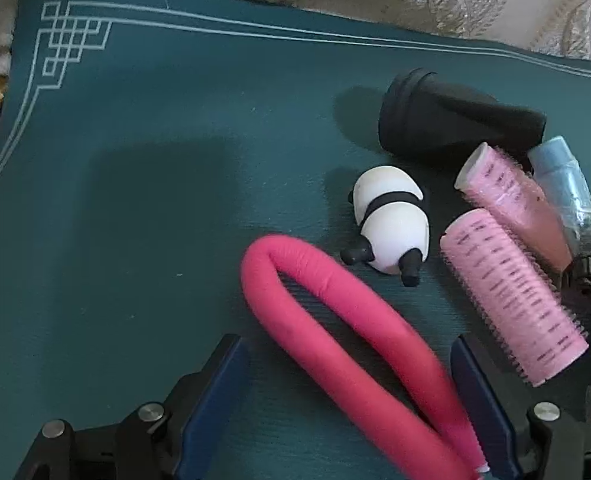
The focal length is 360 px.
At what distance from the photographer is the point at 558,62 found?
272 millimetres

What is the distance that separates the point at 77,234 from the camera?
17.3cm

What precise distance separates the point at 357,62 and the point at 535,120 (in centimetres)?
17.6

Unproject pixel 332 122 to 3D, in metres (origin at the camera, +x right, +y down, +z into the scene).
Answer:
(0.021, -0.070, 0.208)

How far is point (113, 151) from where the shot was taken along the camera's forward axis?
21.0cm

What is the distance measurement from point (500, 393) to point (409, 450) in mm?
32

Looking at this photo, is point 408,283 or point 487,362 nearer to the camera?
point 487,362

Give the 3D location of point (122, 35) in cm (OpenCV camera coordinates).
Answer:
(-16.3, -18.1, 26.2)

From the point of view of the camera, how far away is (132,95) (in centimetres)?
24.6

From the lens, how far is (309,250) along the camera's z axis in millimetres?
137

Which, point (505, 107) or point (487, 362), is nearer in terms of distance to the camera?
point (487, 362)

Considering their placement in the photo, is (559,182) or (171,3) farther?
(171,3)

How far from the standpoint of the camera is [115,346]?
135 mm

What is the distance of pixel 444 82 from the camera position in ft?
0.49

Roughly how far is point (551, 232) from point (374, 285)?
7.6 cm

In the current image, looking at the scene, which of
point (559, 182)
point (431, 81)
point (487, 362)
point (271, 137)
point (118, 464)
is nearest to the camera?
point (118, 464)

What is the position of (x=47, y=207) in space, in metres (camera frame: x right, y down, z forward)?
(-0.157, -0.020, 0.189)

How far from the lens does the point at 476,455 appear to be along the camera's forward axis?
0.08 m

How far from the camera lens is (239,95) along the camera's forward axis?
232 mm

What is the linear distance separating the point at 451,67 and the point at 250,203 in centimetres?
20.7

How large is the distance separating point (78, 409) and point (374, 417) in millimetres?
117

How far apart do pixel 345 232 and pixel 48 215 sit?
6.94 inches

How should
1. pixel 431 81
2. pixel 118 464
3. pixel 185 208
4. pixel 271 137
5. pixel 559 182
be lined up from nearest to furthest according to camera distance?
pixel 118 464, pixel 559 182, pixel 431 81, pixel 185 208, pixel 271 137
